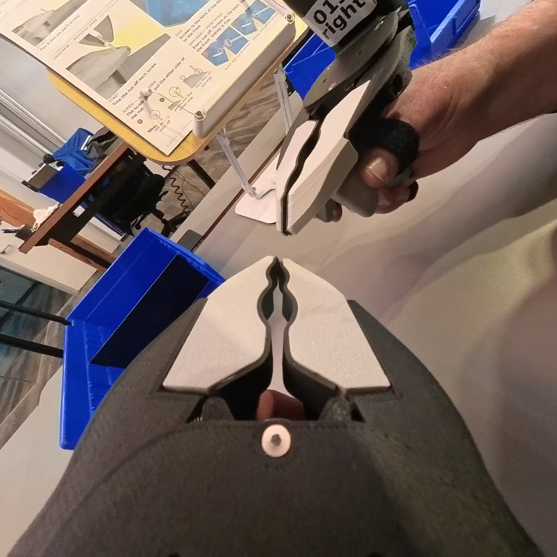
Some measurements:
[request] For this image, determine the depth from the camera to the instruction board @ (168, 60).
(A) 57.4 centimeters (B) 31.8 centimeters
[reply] B
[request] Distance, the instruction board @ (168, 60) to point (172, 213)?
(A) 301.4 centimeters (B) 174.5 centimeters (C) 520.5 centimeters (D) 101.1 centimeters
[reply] A
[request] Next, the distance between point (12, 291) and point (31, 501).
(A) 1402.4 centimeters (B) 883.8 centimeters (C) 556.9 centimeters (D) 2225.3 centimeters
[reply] C
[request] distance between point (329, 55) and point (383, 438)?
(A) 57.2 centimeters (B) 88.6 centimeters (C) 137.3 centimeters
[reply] A
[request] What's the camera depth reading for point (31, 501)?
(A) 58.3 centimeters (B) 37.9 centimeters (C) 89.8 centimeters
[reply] B
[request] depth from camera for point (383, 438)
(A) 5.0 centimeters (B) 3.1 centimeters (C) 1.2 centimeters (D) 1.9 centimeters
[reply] A
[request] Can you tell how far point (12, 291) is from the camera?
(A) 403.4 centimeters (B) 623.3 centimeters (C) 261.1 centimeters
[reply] A
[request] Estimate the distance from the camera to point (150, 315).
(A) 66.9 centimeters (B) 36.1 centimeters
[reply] B
